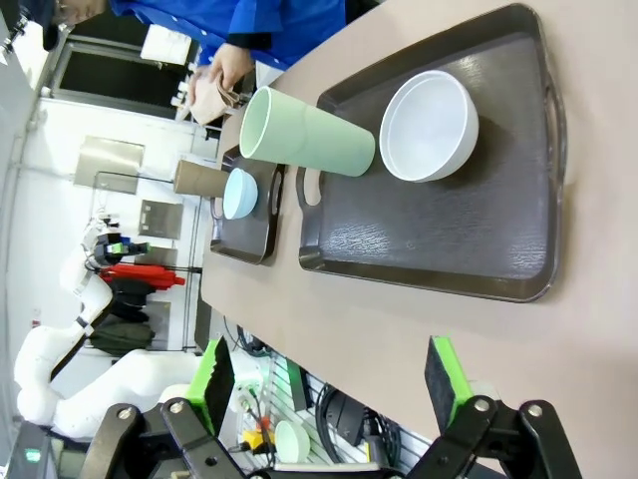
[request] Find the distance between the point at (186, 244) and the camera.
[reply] 4.28 m
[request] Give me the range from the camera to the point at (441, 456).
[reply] 0.08 m
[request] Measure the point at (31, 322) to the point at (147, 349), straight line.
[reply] 1.55 m
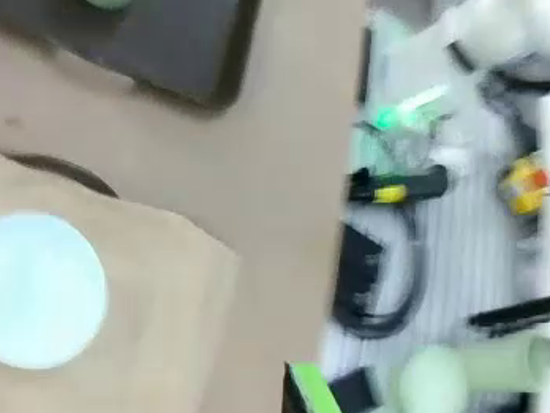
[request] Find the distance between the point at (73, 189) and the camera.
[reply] 0.47 m
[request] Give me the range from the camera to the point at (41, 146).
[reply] 0.48 m
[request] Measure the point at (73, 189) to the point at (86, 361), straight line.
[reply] 0.15 m
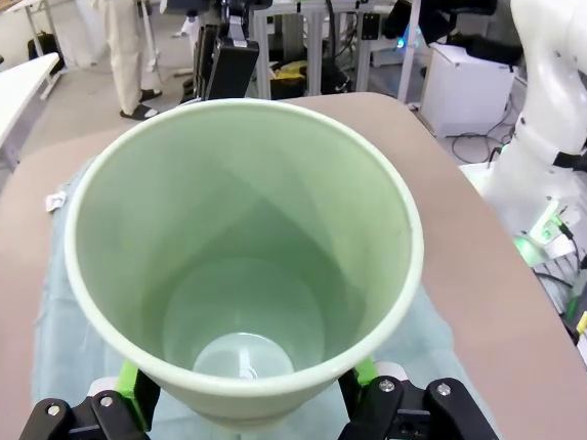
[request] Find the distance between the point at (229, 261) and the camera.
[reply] 0.16 m
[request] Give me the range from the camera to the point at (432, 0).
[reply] 1.86 m
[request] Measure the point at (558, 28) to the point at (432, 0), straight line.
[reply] 1.95 m
